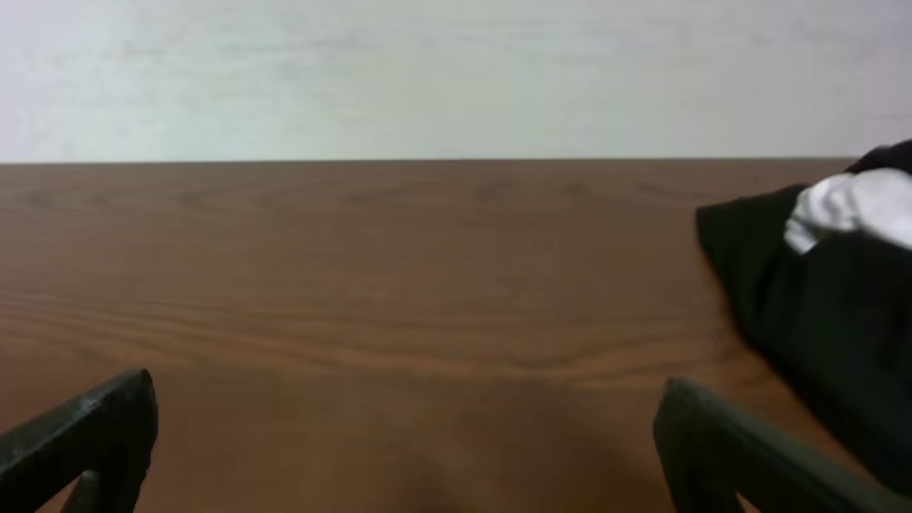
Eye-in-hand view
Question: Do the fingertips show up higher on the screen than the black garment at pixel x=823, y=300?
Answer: No.

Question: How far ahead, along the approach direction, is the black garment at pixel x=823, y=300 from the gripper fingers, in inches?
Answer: The black garment at pixel x=823, y=300 is 7.8 inches ahead.

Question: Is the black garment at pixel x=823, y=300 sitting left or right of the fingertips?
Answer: Right, judging by the image.

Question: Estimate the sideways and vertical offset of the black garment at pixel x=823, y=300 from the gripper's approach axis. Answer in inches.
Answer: You'd move 10.3 inches right and 4.0 inches down.

